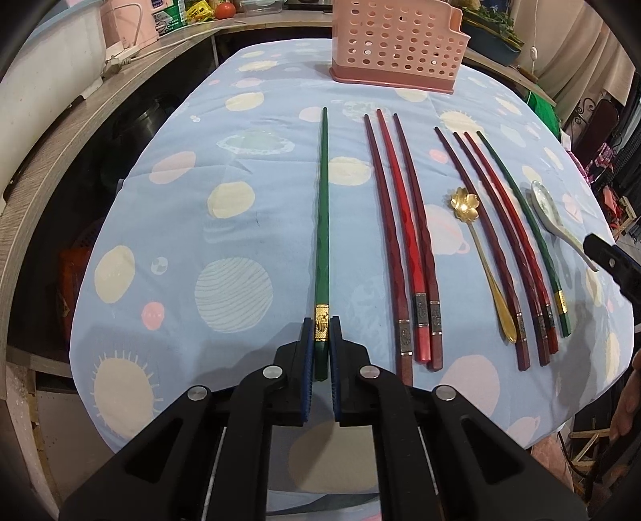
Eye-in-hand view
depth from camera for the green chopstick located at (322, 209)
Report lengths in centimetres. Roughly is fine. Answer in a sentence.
From the viewpoint of this photo, the green chopstick located at (322, 209) is 16 cm away.
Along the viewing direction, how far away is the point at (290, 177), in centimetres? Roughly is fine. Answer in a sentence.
The point at (290, 177) sits 17 cm from the camera.
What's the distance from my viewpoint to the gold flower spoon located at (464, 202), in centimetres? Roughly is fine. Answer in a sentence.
From where the picture was taken, the gold flower spoon located at (464, 202) is about 16 cm away.
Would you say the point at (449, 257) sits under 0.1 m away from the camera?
no
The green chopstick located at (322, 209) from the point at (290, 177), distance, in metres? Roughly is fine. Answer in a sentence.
The actual distance between the green chopstick located at (322, 209) and the point at (290, 177) is close to 0.04 m.
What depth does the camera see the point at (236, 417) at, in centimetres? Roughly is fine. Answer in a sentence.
The camera sees the point at (236, 417) at a depth of 5 cm.
